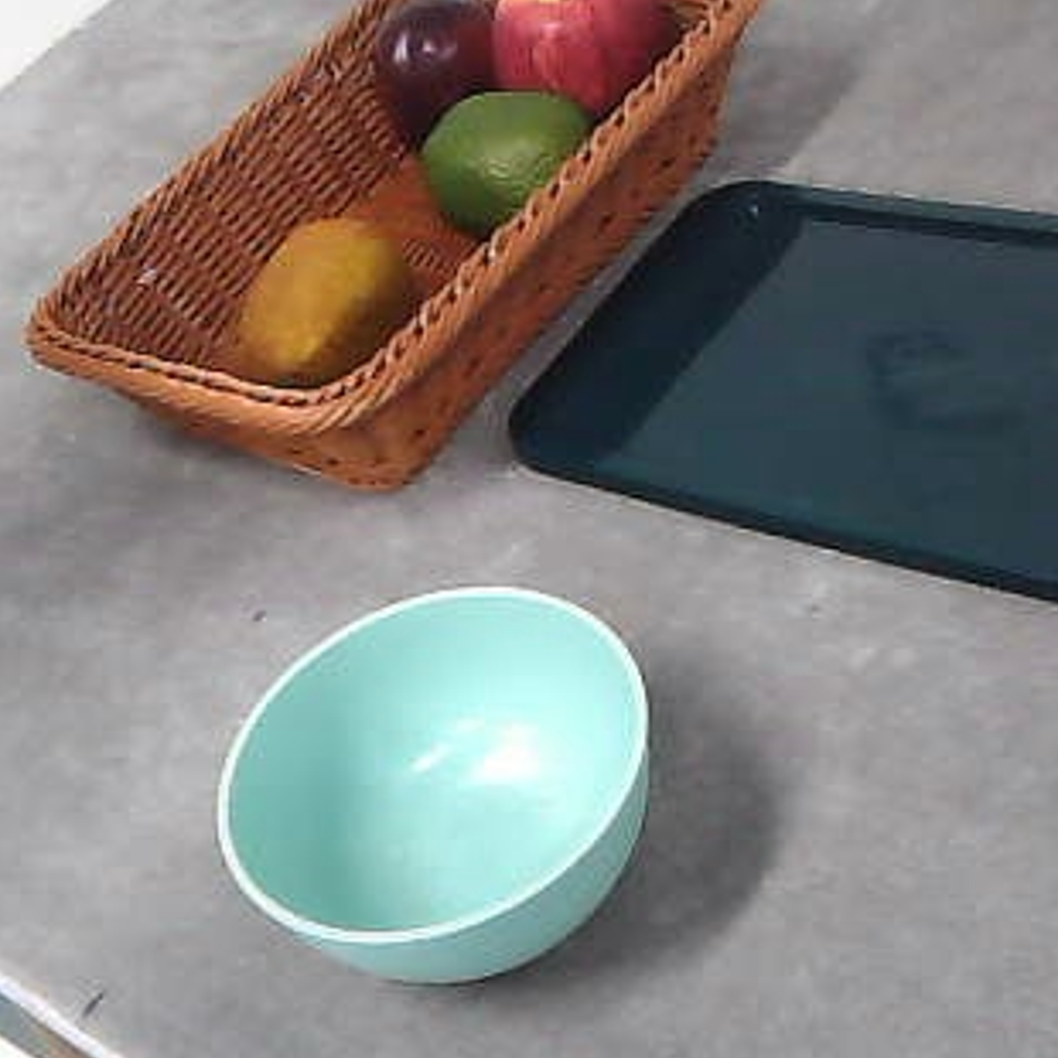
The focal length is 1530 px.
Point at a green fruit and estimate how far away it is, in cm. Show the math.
Position in the image: (506, 155)
Edges: (439, 205), (552, 92)
Span in the image = sqrt((552 - 439)^2 + (205 - 92)^2) = 160 px
Actual span ≈ 6.0 cm
Distance from the camera = focal length * actual span / span in the image = 1530 * 6.0 / 160 = 57.4 cm
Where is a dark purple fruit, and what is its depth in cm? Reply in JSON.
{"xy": [435, 49], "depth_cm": 63.8}
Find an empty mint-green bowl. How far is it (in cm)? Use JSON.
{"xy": [435, 786], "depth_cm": 46.4}
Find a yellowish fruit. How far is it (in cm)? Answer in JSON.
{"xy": [329, 295], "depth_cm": 55.4}
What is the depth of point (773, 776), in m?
0.438
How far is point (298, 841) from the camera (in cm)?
43.5
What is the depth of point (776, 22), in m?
0.691
